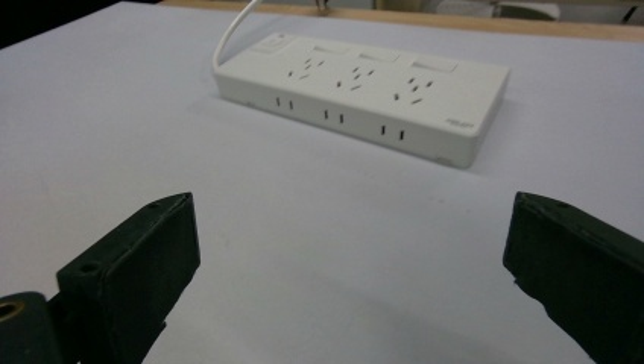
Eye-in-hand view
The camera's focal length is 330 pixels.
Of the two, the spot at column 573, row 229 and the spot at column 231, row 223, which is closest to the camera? spot at column 573, row 229
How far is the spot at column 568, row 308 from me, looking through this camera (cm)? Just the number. 7.4
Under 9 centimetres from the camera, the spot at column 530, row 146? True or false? false
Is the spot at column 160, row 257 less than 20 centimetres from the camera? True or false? true
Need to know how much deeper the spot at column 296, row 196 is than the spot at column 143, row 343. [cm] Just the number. 12.7
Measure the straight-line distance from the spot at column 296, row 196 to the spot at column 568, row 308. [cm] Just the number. 14.1
